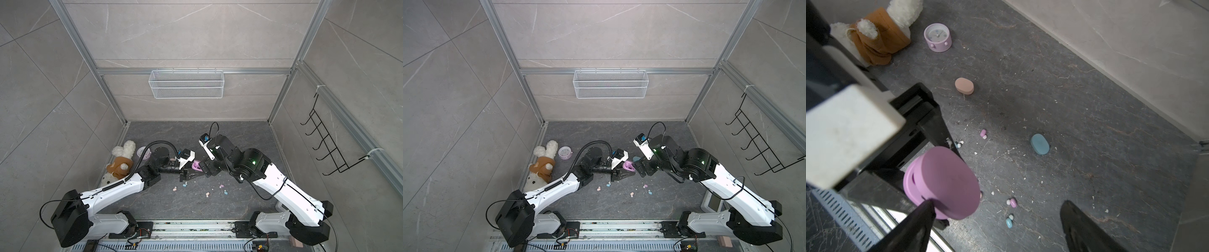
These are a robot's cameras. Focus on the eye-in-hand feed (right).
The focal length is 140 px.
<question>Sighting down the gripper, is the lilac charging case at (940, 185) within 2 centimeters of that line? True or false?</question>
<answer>false</answer>
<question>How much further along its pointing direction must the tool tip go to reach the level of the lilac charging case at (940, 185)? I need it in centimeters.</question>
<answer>2.1 centimeters</answer>
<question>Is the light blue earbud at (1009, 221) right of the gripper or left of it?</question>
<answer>right</answer>
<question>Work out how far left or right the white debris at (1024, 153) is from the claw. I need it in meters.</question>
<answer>0.081 meters right</answer>
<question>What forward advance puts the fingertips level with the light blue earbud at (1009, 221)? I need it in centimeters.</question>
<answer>15.7 centimeters</answer>
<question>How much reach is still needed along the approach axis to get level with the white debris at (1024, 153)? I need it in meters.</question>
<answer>0.280 meters</answer>
